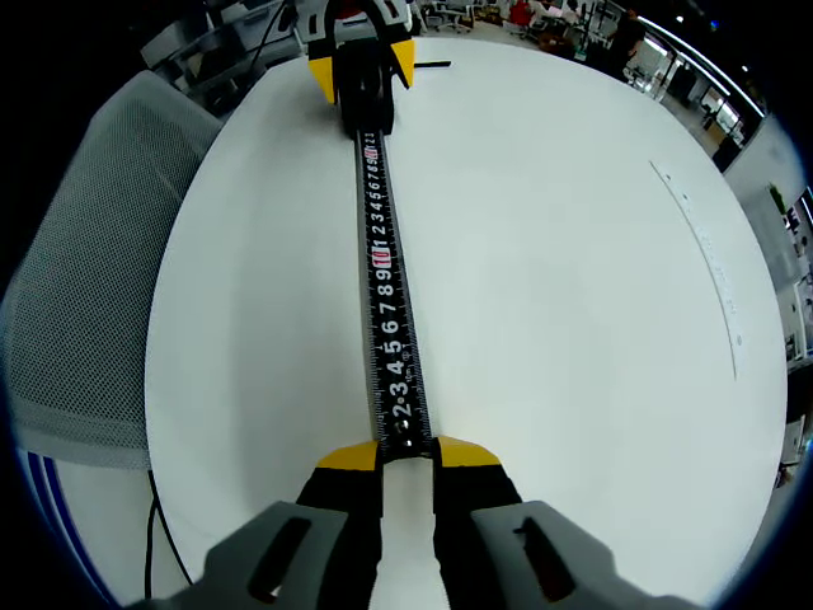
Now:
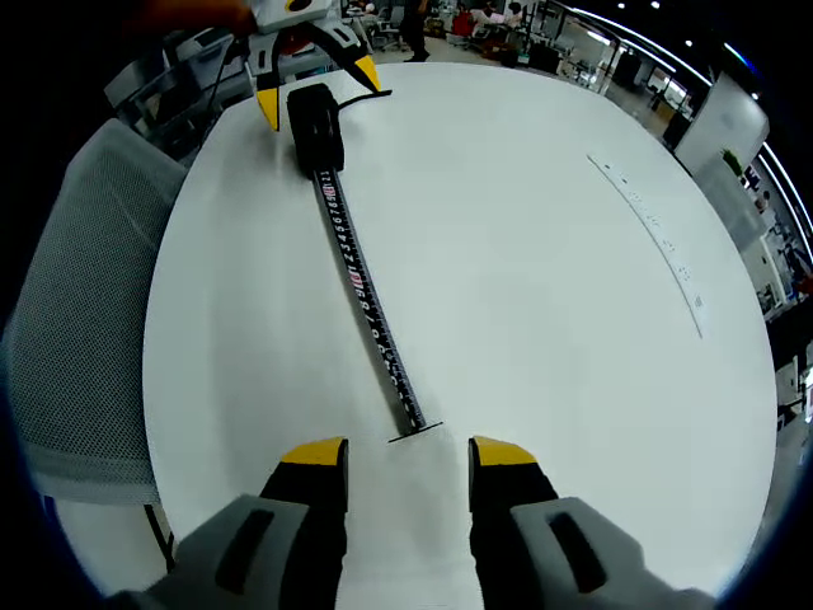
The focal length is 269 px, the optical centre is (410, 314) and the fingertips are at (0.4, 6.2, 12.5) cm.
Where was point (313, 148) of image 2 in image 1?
[359, 105]
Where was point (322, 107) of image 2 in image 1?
[373, 61]
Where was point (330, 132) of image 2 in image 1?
[380, 93]
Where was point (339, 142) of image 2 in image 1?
[390, 104]
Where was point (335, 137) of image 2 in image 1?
[386, 99]
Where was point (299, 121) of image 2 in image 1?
[343, 74]
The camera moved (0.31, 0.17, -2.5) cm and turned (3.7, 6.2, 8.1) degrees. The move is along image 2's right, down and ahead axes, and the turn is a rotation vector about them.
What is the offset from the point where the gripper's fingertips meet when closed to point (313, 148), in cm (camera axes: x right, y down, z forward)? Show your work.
Same point in image 1: (359, 105)
Lens distortion: too large to triangulate
Estimated depth ≈ 20.1 cm
Right of the camera ≈ -9.0 cm
Down from the camera ≈ -15.3 cm
From the fingertips = (right, down, depth) - fingertips = (-9.0, -15.3, 20.1) - (0.4, 6.2, 12.5) = (-9.4, -21.5, 7.6) cm
Between the fingers? no
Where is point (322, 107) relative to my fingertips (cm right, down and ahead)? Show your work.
Same point in image 1: (373, 61)
Lens distortion: too large to triangulate
Estimated depth ≈ 17.5 cm
Right of the camera ≈ -7.8 cm
Down from the camera ≈ -18.3 cm
From the fingertips = (right, down, depth) - fingertips = (-7.8, -18.3, 17.5) - (0.4, 6.2, 12.5) = (-8.2, -24.5, 5.0) cm
Between the fingers? no
